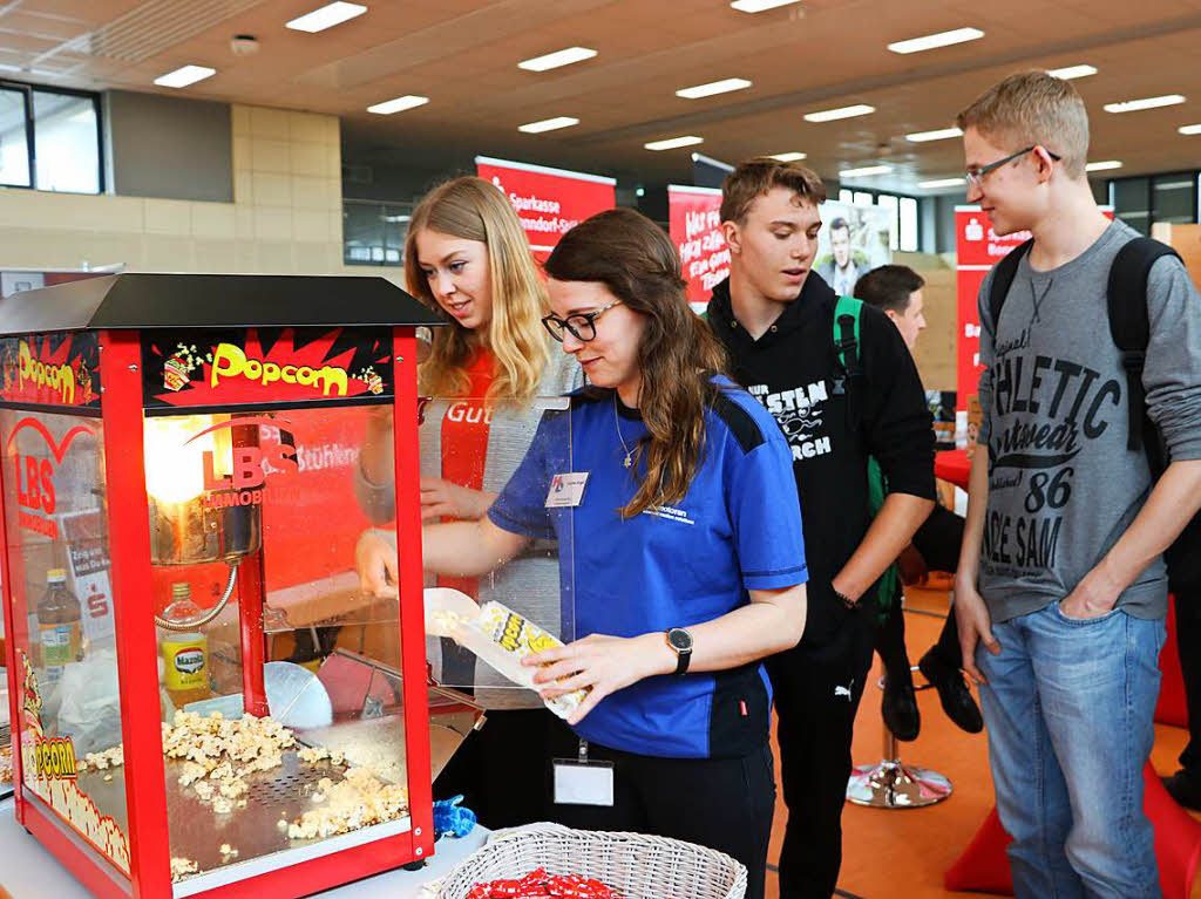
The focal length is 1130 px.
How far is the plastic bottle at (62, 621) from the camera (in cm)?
126.3
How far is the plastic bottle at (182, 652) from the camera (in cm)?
121.2
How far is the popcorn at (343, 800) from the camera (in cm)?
125.0
